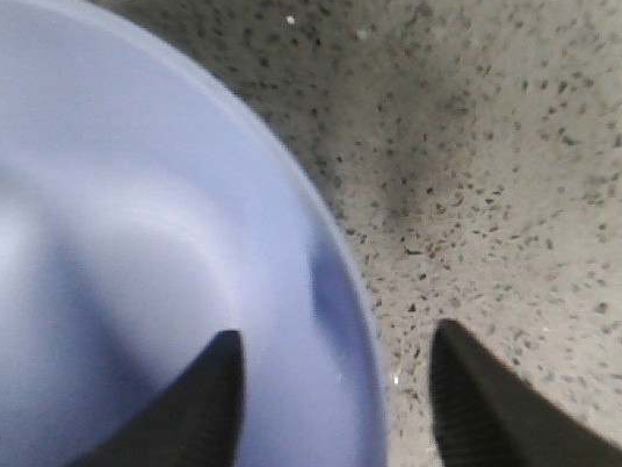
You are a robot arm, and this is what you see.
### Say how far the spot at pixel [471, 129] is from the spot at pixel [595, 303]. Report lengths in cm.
5.9 centimeters

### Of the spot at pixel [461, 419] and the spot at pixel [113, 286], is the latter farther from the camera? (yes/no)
Yes

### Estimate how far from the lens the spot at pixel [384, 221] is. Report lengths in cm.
16.2 centimeters

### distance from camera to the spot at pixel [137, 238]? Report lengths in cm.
16.3 centimeters

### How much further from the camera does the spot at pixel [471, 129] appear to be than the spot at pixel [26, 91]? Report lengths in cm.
2.9 centimeters

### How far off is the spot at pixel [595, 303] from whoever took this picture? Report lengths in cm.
15.6 centimeters

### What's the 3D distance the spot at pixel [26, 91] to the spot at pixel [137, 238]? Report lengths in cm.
5.1 centimeters

